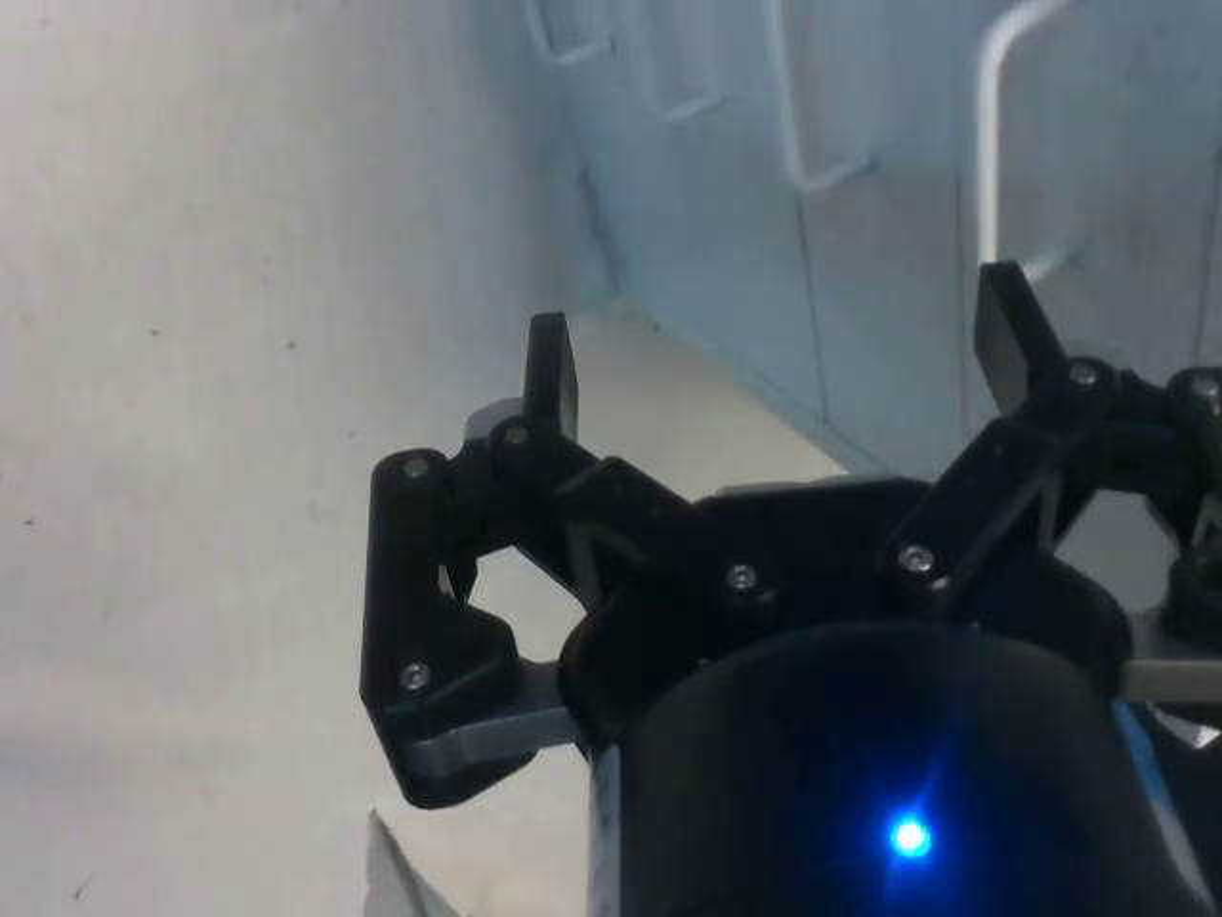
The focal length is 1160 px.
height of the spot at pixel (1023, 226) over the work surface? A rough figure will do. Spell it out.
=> Twenty-eight centimetres
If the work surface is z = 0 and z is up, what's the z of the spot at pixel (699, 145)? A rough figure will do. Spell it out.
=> Eleven centimetres
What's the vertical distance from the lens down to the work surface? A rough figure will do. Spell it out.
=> Forty-six centimetres
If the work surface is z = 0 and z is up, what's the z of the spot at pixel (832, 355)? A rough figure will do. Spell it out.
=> Eighteen centimetres
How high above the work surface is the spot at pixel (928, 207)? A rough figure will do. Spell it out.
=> Twenty-four centimetres
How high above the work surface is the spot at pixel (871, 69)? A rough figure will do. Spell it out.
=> Twenty-two centimetres
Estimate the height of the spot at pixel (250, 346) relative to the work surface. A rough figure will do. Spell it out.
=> Zero centimetres
